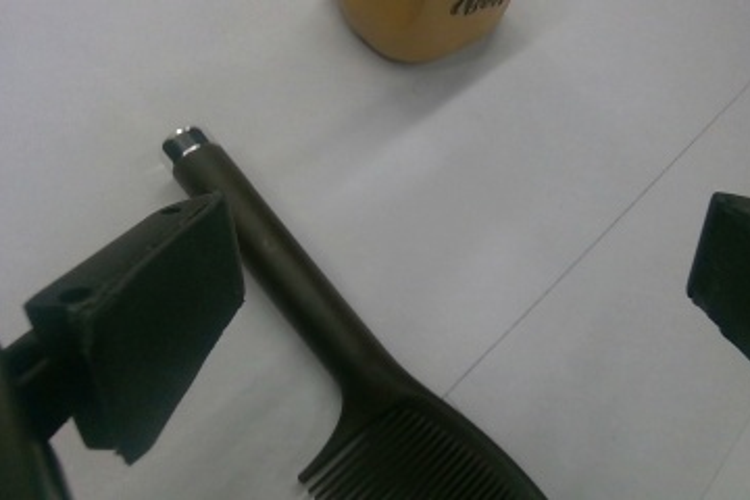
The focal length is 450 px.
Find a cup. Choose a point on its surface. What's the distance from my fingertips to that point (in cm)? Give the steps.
Where the fingertips would meet: at (457, 230), depth ≈ 10.8 cm
Cup: at (423, 26), depth ≈ 17.9 cm
Forward = object depth − fingertip depth = 17.9 − 10.8 = 7.1 cm
Right of the fingertips ≈ -1.0 cm
Down from the fingertips ≈ -8.4 cm
Straight-line distance = √(forward² + right² + down²) = √(7.1² + (-1.0)² + (-8.4)²) = 11.0 cm
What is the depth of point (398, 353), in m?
0.16
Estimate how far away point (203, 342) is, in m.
0.07
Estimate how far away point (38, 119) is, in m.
0.16
